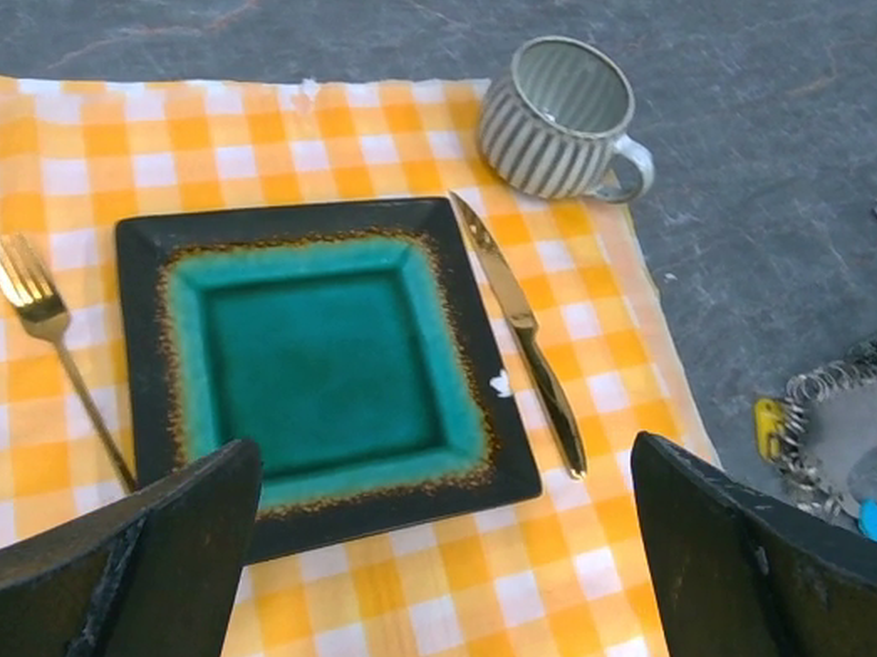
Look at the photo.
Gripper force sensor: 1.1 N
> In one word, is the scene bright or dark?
Bright
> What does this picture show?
A robot gripper is above a place setting with a square plate, a gold fork and knife, and a striped mug on a checkered cloth.
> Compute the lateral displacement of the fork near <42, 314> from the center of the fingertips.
Left 226 mm
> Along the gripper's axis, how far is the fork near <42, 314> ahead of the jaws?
172 mm
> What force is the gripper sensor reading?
The gripper force sensor reads 1.1 N.
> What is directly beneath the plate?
A yellow-orange and white checkered cloth
